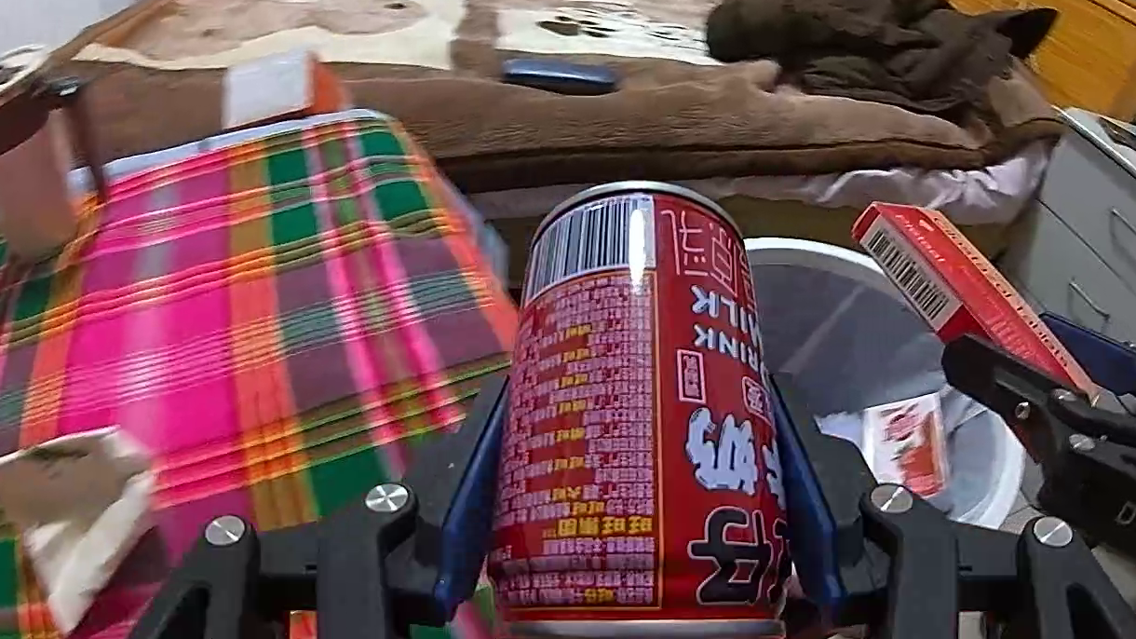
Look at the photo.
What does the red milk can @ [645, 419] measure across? 4.4 centimetres
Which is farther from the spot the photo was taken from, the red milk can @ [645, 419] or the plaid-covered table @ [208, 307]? the plaid-covered table
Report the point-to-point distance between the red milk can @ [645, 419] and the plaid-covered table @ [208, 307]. 29.0 centimetres
